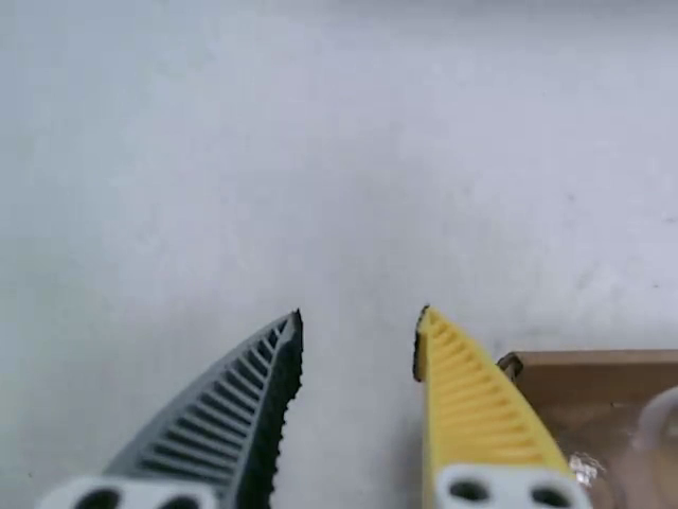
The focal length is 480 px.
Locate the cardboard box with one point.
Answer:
(592, 368)

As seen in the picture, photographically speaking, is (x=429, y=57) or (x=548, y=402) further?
(x=429, y=57)

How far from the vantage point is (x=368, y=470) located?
18.5 centimetres

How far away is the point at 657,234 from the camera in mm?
241

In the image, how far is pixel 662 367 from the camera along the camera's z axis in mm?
157

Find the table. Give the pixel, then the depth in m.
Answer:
[318, 127], 0.288 m

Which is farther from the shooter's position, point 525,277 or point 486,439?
point 525,277

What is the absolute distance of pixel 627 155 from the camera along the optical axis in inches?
10.61

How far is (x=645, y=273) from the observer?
22.9 centimetres

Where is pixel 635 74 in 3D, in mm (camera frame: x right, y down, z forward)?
(189, -116, 306)

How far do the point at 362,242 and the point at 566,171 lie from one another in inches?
4.80

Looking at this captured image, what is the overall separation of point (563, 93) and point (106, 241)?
0.918 feet

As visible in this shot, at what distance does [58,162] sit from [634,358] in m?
0.297

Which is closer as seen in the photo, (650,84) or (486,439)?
(486,439)

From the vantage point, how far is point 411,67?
317mm

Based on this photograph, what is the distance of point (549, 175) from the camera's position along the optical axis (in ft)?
0.865

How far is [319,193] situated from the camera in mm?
261

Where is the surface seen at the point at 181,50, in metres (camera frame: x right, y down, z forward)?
(-0.109, -0.143, 0.332)

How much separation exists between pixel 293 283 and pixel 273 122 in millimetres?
114
